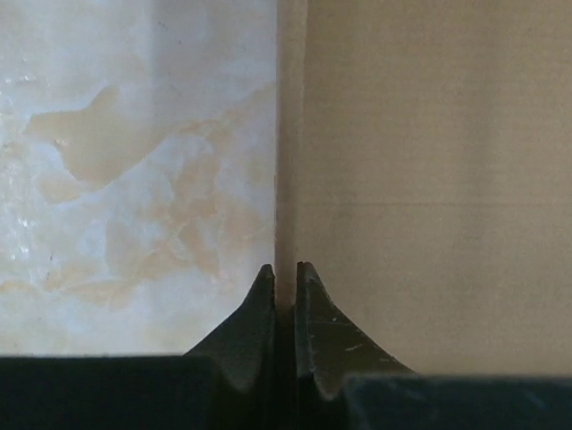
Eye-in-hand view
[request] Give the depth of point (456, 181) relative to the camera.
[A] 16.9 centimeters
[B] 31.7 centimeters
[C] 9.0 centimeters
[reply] [A] 16.9 centimeters
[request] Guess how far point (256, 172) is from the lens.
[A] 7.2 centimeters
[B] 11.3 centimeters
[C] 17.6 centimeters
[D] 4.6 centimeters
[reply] [C] 17.6 centimeters
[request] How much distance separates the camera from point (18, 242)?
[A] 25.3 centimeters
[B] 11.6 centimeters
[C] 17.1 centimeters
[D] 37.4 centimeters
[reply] [C] 17.1 centimeters
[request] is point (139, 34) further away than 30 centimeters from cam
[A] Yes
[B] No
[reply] [B] No
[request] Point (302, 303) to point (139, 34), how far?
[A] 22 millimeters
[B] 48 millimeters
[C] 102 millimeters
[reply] [C] 102 millimeters
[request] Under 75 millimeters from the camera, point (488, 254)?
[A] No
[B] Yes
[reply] [A] No
